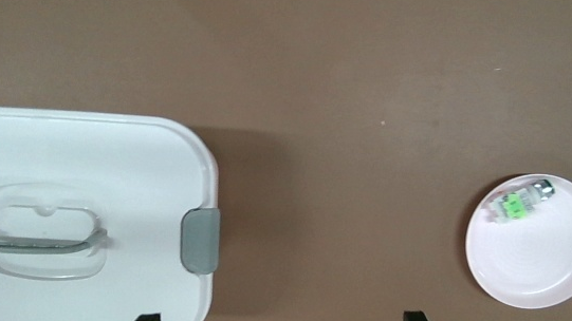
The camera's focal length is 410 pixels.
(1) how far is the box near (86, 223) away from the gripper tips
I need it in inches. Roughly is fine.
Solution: 13 inches.
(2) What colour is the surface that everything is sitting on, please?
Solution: Brown
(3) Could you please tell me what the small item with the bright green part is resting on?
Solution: The small item with the bright green part is on a round plate.
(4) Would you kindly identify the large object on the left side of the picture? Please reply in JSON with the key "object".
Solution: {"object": "white container with a lid and a handle"}
